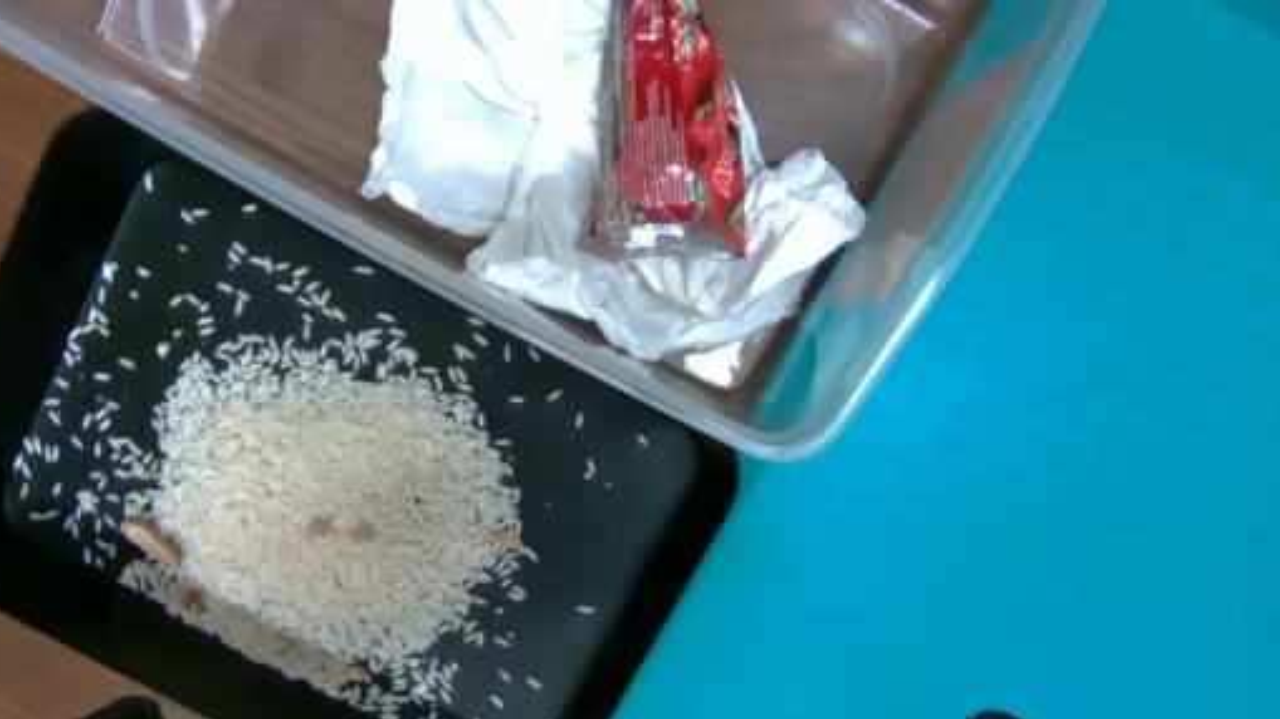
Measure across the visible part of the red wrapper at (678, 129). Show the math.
Physical span ≈ 4.7 cm
Opposite edges: (602, 124), (740, 134)
Apparent span = sqrt((740 - 602)^2 + (134 - 124)^2) = 138 px
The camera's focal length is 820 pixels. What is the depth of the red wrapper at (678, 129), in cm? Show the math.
Distance from the camera = focal length * physical span / apparent span = 820 * 4.7 / 138 = 27.9 cm
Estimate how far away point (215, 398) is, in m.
0.325
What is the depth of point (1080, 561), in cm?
31.9
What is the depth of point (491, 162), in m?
0.301
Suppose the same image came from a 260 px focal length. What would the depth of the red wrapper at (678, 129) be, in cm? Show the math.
Distance from the camera = focal length * physical span / apparent span = 260 * 4.7 / 138 = 8.9 cm
